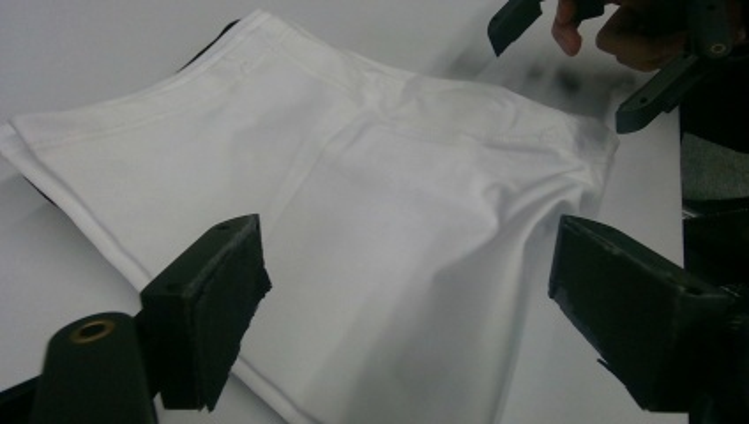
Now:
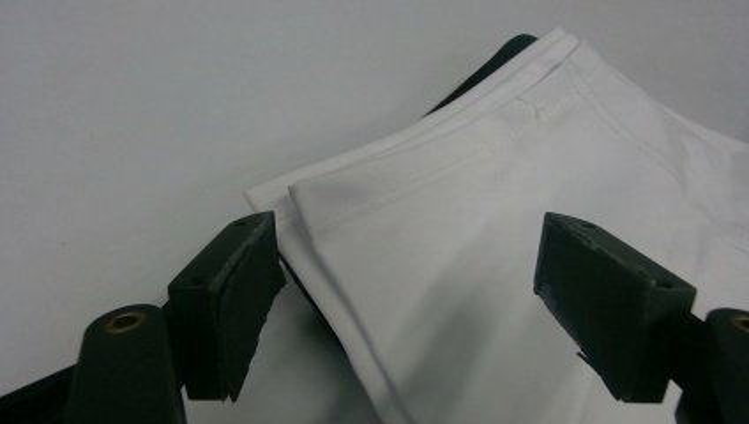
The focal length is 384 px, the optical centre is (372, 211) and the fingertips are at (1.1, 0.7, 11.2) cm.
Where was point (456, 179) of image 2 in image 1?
[179, 118]
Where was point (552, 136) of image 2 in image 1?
[256, 82]
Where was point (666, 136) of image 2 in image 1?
[347, 73]
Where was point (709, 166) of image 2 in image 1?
[384, 86]
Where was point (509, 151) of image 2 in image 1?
[224, 95]
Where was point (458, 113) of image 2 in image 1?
[184, 75]
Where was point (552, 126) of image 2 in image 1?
[255, 75]
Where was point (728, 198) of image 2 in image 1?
[396, 105]
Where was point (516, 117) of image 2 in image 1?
[226, 72]
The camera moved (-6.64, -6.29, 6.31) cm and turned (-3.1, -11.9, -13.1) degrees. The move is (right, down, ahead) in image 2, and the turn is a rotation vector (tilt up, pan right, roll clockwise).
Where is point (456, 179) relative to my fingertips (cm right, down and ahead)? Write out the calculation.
Match in image 1: (179, 118)
Lens distortion: small
Corrected for the turn = (179, 118) rotated by (3.1, 11.9, 13.1) degrees = (294, 73)
Parallax in x = 294 − 456 = -162 px
Pixels from centre = 294 − 372 = -78 px
Depth = (focal length × move right − pixels from centre × move ahead) / parallax = (384 × (-6.64) − (-78) × 6.31) / (-162) = (-2549.76 − (-492.18)) / (-162) = -2057.58 / (-162) = 12.7 cm
Right of the camera = (x − centre x) × depth / focal length = (456 − 372) × 12.7 / 384 = 2.8 cm
Down from the camera = (y − centre y) × depth / focal length = (179 − 211) × 12.7 / 384 = -1.1 cm
From the fingertips = (right, down, depth) − fingertips = (2.8, -1.1, 12.7) − (1.1, 0.7, 11.2) = (1.7, -1.8, 1.5) cm
If I closed now, would that point be between the fingertips? no
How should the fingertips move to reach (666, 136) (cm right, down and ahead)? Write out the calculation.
Match in image 1: (347, 73)
Lens distortion: small
Corrected for the turn = (347, 73) rotated by (3.1, 11.9, 13.1) degrees = (463, 54)
Parallax in x = 463 − 666 = -203 px
Pixels from centre = 463 − 372 = 91 px
Depth = (focal length × move right − pixels from centre × move ahead) / parallax = (384 × (-6.64) − 91 × 6.31) / (-203) = (-2549.76 − 574.21) / (-203) = -3123.97 / (-203) = 15.4 cm
Right of the camera ≈ 12.0 cm
Down from the camera ≈ -3.0 cm
From the fingertips = (right, down, depth) − fingertips = (12.0, -3.0, 15.4) − (1.1, 0.7, 11.2) = (10.9, -3.7, 4.2) cm
If I closed now, would that point be between the fingertips? no
